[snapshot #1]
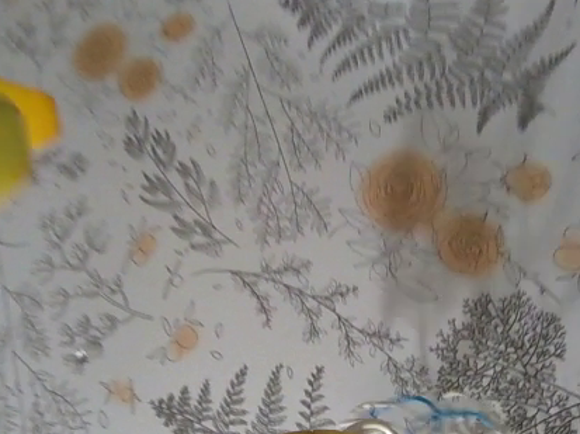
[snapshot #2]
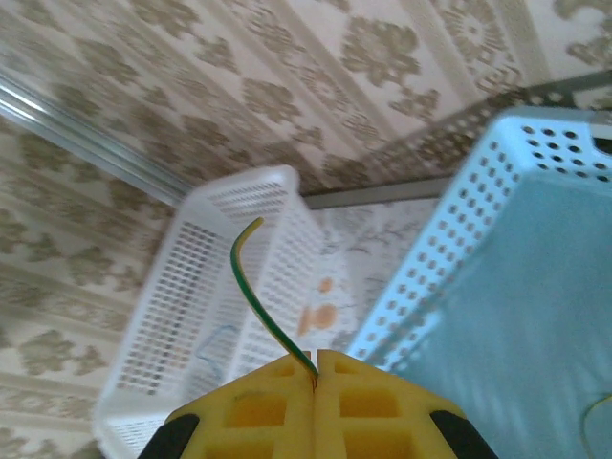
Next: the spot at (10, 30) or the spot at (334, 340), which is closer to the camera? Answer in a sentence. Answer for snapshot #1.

It's the spot at (334, 340).

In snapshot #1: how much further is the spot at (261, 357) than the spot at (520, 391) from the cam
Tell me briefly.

Just about 40 mm.

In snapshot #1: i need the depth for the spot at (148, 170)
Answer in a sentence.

The spot at (148, 170) sits about 314 mm away.

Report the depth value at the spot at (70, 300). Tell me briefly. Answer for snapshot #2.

Estimated at 587 mm.

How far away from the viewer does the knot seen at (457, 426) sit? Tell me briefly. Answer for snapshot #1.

Around 224 mm.

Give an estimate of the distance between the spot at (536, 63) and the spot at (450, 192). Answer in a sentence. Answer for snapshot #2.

The distance is about 109 mm.

